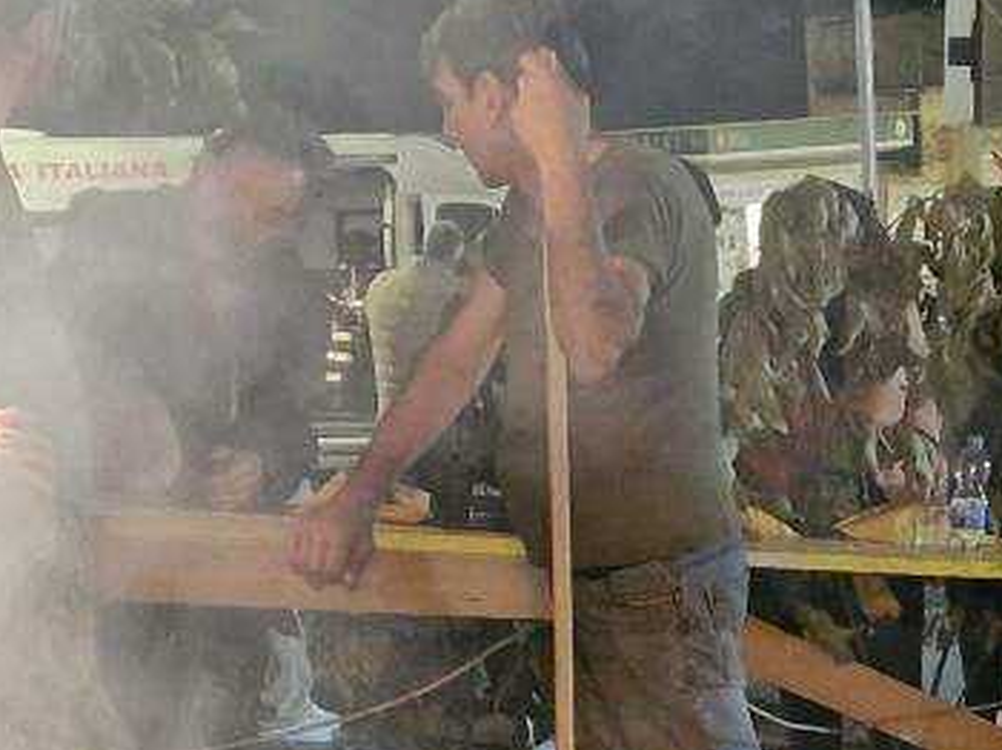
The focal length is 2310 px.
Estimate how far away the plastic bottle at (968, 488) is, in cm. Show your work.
Edge pixels: (972, 434), (972, 543)
True size ≈ 37.5 cm
Size in pixels = 543 - 434 = 109 px
Distance = focal length · true size / size in pixels = 2310 · 37.5 / 109 = 794.7 cm
